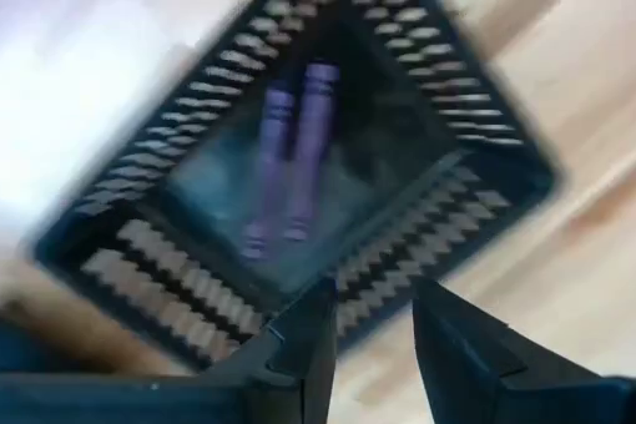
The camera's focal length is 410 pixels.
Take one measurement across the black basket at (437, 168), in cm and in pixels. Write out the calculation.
Real size: about 15.4 cm
Opposite edges: (113, 316), (468, 47)
Apparent size = sqrt((468 - 113)^2 + (316 - 47)^2) = 445 px
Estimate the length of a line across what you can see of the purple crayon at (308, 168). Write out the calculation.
Real size: about 8.0 cm
Opposite edges: (298, 240), (323, 64)
Apparent size = sqrt((323 - 298)^2 + (240 - 64)^2) = 178 px
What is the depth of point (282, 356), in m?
0.064
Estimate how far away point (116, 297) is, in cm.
15.2
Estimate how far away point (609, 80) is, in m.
0.177
